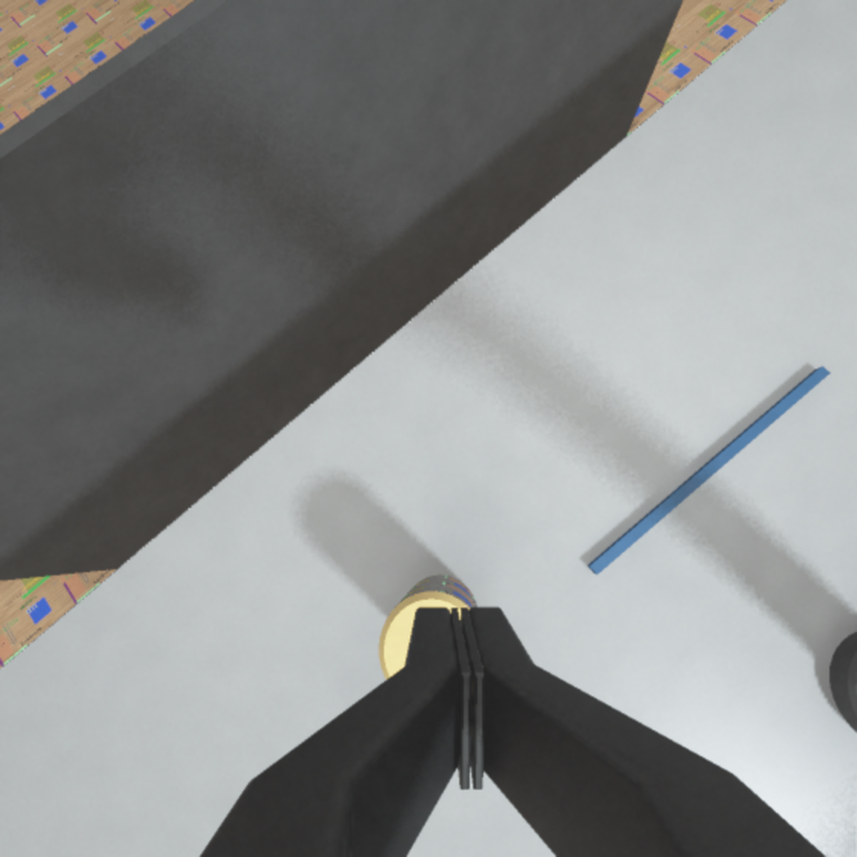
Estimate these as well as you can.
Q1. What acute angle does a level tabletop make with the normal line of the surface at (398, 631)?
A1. 89 degrees

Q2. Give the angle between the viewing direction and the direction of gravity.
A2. 15 degrees

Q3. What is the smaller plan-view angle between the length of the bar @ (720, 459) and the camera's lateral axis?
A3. 38 degrees

